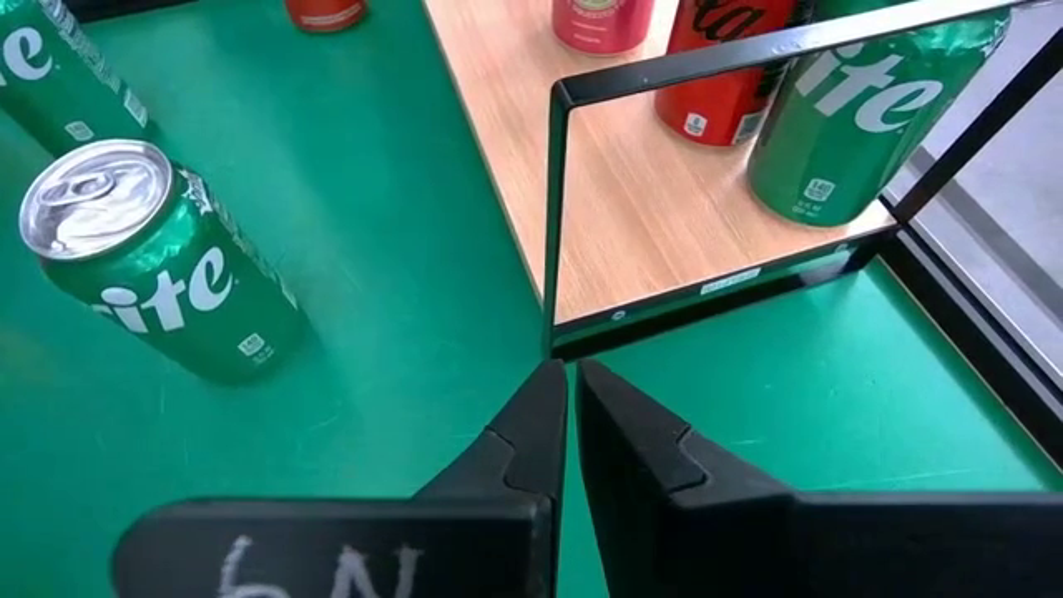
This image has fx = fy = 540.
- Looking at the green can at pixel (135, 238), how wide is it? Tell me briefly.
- Something like 62 mm.
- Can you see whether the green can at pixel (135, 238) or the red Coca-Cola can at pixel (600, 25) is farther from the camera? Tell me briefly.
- It would be the red Coca-Cola can.
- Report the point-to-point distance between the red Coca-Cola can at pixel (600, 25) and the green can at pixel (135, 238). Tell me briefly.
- Straight line: 269 mm.
